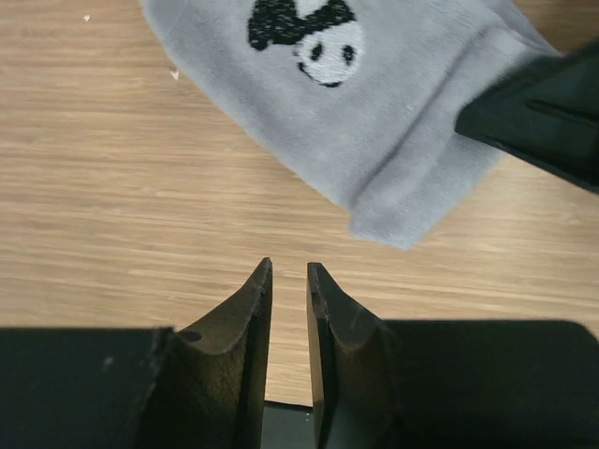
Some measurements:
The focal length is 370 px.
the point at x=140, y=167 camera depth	25.7 centimetres.
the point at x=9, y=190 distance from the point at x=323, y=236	24.6 centimetres.
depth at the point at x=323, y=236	25.4 centimetres.
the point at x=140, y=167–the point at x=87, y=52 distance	7.8 centimetres.
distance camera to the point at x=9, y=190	28.3 centimetres.
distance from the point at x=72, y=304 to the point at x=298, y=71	27.6 centimetres.
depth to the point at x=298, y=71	20.1 centimetres.
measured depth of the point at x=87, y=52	23.2 centimetres.
